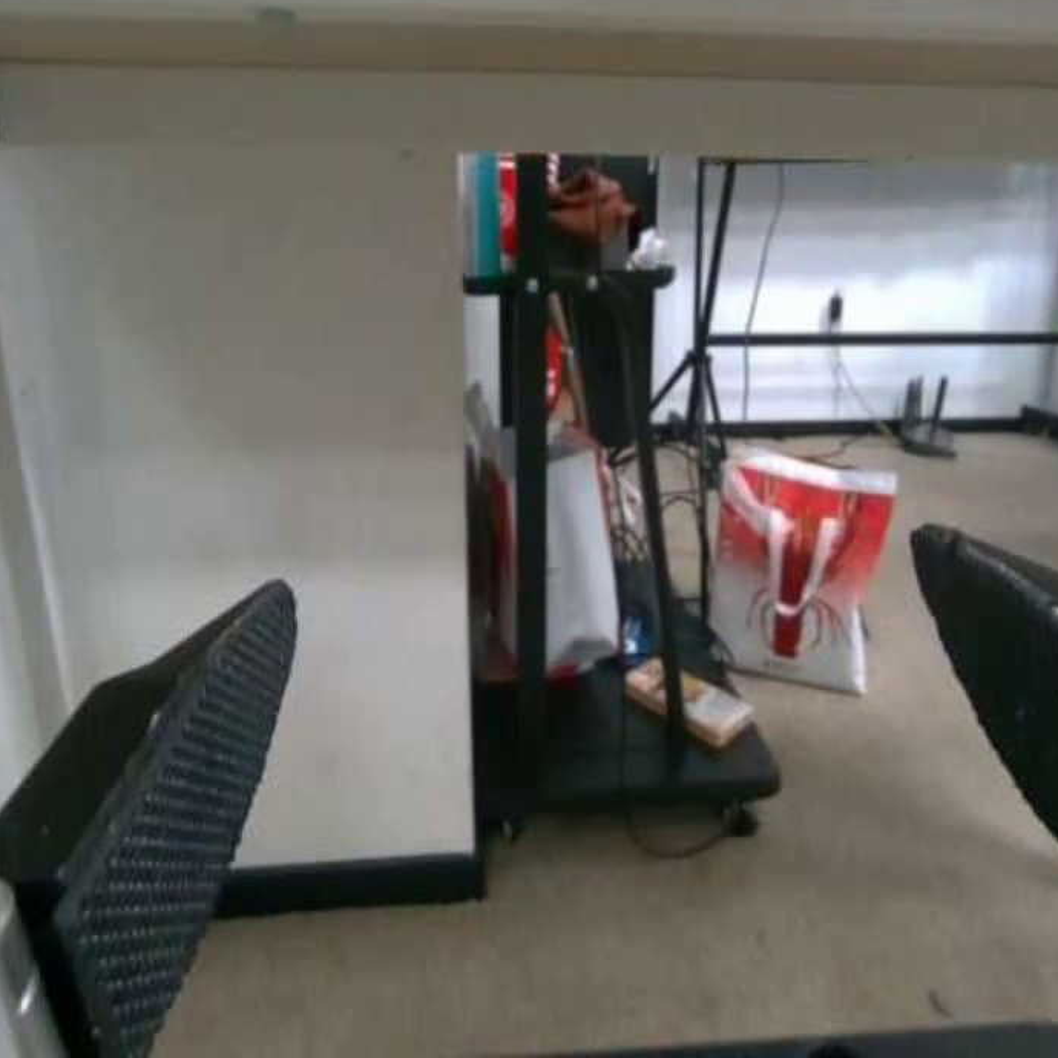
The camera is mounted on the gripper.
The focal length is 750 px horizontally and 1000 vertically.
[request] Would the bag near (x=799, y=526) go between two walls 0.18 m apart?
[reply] no
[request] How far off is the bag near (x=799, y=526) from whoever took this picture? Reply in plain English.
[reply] I'd say 1.28 m.
